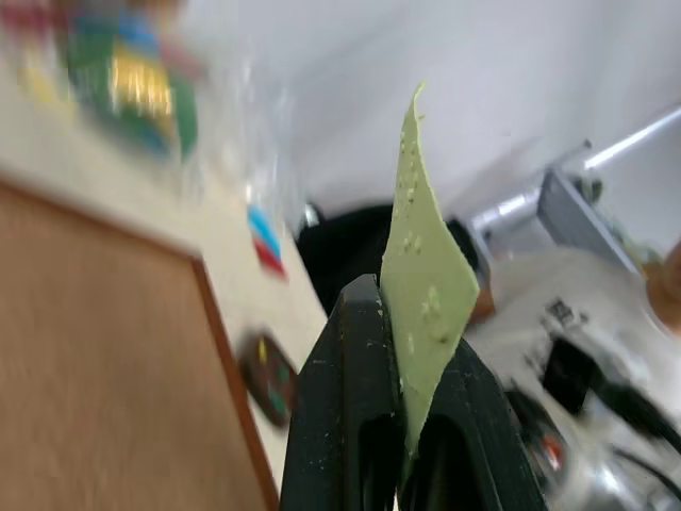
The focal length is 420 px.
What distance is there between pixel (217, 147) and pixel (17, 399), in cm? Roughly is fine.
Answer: 36
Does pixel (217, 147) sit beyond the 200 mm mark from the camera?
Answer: yes
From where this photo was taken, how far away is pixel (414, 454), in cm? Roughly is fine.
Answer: 6
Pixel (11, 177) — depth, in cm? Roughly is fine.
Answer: 25
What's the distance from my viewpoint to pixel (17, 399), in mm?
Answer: 180
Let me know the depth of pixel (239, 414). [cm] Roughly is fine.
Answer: 33
